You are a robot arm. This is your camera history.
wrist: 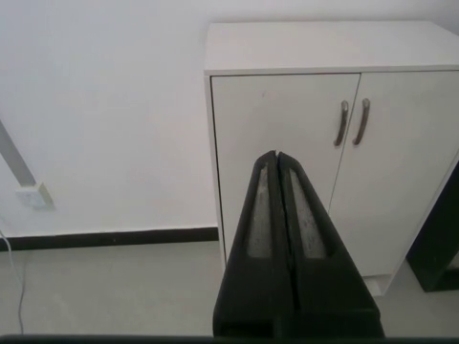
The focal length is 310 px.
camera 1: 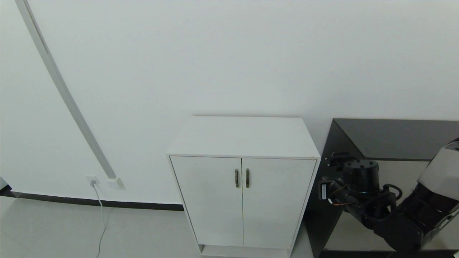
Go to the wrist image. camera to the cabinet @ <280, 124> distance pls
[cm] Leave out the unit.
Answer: 54.3
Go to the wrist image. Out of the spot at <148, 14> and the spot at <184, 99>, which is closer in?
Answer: spot at <148, 14>
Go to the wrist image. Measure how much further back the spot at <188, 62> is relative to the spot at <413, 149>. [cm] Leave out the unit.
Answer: 16.2
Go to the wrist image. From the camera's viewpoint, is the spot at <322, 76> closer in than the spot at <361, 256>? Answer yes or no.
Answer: Yes
